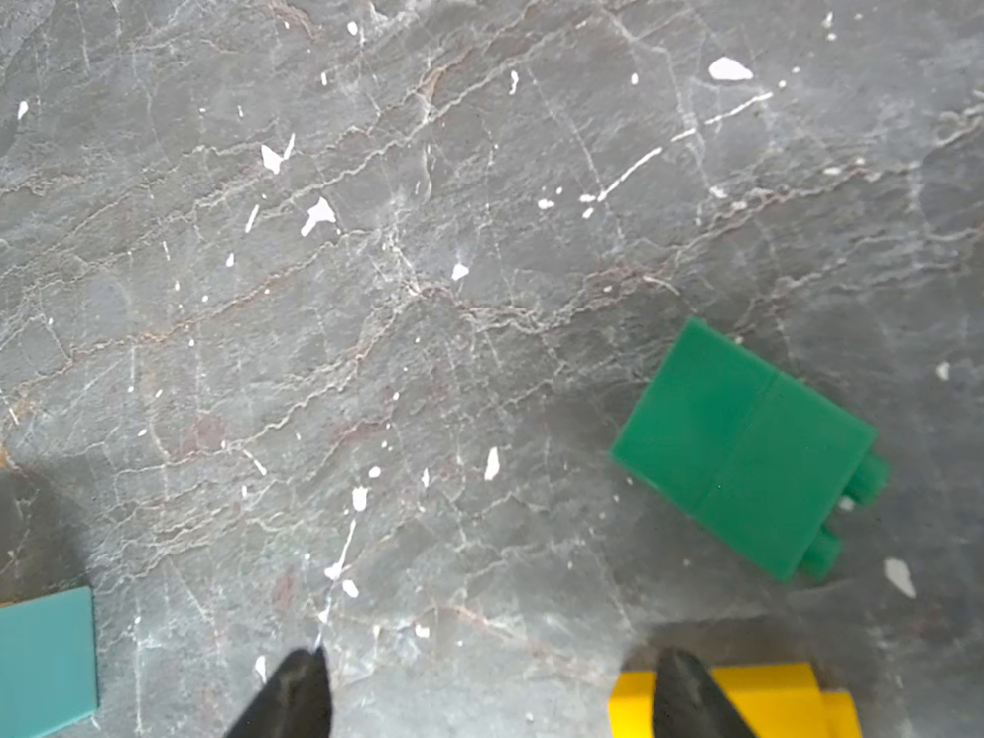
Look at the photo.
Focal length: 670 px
[request] In this image, how far are the gripper's fingertips from the lego brick located at x=20, y=648? Measure in m.
[reply] 0.150 m
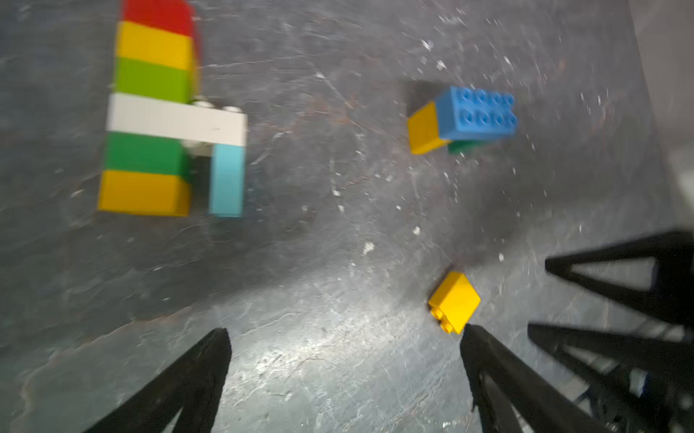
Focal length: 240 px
[request] In this image, how far are the gripper's fingertips from the yellow brick located at x=454, y=302? Measure in m.
[reply] 0.156 m
